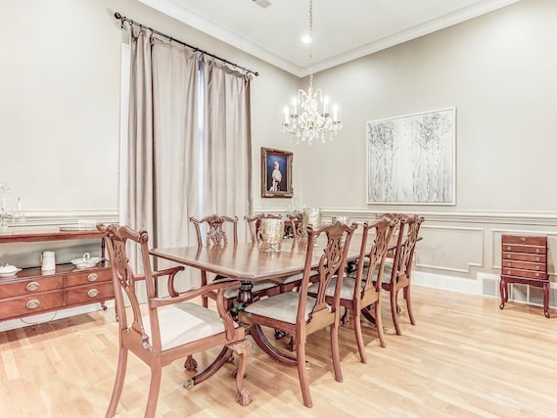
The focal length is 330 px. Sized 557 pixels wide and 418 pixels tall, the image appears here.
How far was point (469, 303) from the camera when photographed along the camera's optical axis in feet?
12.0

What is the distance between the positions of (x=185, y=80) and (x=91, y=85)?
1056 mm

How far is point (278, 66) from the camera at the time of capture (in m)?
5.44

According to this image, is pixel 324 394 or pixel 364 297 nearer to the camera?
pixel 324 394

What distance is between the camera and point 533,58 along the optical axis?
363cm

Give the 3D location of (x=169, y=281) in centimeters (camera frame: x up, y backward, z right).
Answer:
(-47, -218, -70)

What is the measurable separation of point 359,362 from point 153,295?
1553mm

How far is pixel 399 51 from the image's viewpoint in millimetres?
4683

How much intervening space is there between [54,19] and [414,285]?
16.5 ft

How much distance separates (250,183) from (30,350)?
3.11 meters

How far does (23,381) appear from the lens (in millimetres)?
2139

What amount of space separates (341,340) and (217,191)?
2.54 m

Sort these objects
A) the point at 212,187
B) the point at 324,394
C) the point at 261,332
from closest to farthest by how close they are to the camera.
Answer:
the point at 324,394 → the point at 261,332 → the point at 212,187

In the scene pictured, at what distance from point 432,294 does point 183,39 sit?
173 inches

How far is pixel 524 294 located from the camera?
3682 millimetres

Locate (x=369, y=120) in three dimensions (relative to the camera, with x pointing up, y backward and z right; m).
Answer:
(1.33, -5.01, 1.38)

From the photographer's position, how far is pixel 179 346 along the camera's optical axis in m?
1.62

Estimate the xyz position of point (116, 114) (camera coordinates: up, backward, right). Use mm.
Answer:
(1011, -3611, -1717)

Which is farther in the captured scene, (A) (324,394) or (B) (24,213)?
(B) (24,213)

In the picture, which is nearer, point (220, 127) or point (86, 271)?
point (86, 271)

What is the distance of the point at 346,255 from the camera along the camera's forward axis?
2.00m

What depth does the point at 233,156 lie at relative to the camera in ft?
15.2

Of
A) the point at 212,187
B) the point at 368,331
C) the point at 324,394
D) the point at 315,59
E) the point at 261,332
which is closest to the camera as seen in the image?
the point at 324,394
